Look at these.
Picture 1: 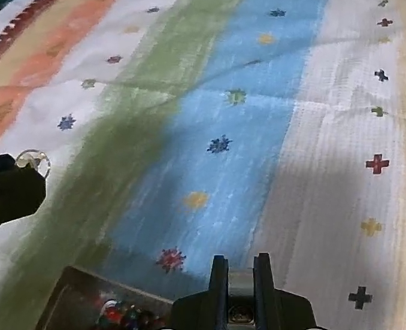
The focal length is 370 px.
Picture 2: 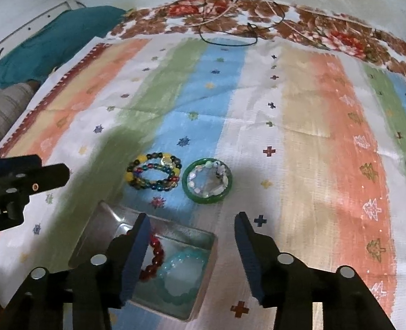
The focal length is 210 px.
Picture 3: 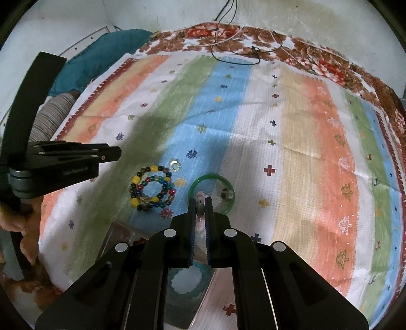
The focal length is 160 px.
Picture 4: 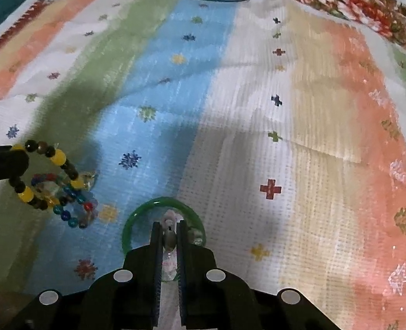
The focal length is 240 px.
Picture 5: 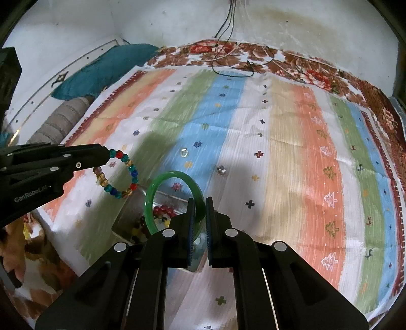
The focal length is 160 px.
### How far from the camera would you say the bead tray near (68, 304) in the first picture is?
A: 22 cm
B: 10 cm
A

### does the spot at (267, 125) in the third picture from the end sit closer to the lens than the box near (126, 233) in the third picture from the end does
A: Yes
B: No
B

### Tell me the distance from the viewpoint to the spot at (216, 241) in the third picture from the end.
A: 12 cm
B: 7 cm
B

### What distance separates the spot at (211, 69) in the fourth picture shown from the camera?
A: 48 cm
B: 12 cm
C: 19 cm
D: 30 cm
D

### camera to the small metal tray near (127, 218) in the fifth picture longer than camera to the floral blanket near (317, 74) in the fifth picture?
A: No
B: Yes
A

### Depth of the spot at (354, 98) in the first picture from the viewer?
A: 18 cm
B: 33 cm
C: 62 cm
B

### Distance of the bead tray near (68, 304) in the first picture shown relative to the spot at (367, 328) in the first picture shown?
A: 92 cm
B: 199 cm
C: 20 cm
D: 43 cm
C

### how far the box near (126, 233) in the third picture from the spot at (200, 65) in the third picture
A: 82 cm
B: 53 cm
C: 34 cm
B

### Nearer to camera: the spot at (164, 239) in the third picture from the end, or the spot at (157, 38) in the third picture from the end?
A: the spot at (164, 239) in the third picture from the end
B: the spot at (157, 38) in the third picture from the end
A

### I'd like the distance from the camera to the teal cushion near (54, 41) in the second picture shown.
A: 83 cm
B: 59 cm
B

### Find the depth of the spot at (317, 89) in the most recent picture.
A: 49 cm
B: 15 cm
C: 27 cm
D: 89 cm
A

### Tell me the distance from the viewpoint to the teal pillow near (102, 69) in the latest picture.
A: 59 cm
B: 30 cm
A

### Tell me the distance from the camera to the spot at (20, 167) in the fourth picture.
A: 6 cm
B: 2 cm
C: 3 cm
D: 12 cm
D

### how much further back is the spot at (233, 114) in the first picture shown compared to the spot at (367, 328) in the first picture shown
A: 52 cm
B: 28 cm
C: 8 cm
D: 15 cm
D

